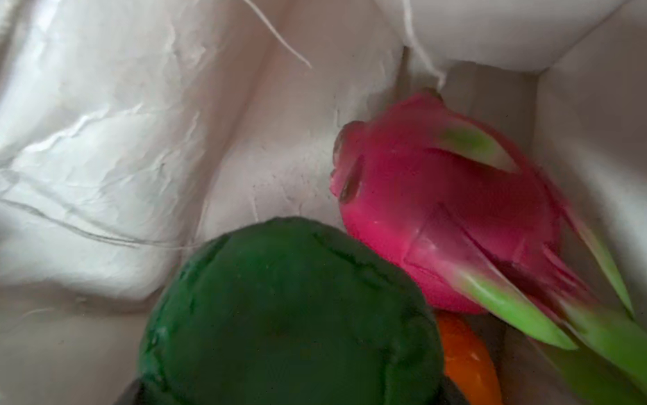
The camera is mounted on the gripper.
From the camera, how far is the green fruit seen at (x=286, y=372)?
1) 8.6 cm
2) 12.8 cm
1

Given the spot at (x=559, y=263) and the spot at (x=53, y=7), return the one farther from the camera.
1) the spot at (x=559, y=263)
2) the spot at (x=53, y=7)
1

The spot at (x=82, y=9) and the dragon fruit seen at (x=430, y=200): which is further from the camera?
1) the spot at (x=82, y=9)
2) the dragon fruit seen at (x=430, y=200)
2

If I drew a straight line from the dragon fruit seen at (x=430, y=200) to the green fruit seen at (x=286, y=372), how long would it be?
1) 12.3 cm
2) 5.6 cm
1

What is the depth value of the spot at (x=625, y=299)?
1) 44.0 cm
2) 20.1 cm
2

